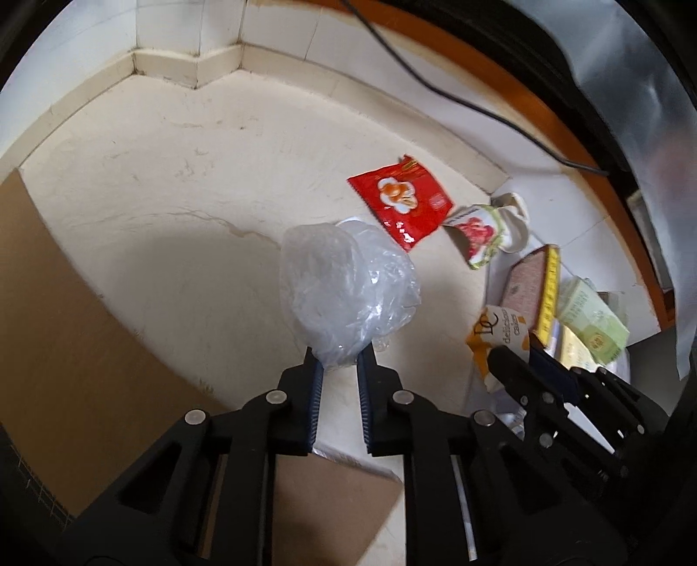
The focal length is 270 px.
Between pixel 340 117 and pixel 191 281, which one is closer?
pixel 191 281

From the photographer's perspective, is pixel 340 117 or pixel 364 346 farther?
pixel 340 117

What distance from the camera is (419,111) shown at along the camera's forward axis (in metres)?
0.259

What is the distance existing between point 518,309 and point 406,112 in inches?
9.57

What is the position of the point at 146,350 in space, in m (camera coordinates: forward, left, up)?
(0.124, 0.114, -0.042)

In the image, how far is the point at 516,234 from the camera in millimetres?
250

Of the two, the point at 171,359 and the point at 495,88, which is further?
the point at 495,88

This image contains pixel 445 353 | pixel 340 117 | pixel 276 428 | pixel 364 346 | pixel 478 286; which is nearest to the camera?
pixel 276 428

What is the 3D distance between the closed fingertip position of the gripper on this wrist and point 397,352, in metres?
0.063

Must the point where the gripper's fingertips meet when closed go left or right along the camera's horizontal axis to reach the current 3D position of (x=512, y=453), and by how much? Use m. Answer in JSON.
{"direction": "right", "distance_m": 0.046}

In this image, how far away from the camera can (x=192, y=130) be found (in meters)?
0.205

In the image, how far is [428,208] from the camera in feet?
0.765

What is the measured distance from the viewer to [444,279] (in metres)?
0.218

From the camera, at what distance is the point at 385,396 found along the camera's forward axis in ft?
0.271

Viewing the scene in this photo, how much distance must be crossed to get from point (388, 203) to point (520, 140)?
0.191m

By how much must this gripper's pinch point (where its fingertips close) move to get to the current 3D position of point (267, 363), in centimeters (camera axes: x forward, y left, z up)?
(1.9, 4.3, -1.5)

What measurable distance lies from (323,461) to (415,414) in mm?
94

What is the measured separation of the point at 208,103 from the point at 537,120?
36.2cm

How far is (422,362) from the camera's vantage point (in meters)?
0.182

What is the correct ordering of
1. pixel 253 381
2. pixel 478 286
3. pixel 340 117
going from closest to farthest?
1. pixel 253 381
2. pixel 478 286
3. pixel 340 117

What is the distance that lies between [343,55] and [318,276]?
0.918 feet

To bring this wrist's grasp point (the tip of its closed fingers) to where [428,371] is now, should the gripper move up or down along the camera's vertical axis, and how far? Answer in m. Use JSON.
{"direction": "down", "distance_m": 0.033}

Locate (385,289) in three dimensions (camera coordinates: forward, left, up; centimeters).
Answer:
(11.9, -1.9, -0.5)

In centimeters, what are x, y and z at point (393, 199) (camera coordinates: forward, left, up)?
(22.1, -4.4, 6.7)

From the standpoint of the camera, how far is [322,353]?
0.345 ft

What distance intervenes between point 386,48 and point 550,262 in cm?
25.6

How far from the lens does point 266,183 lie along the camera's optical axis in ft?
0.665
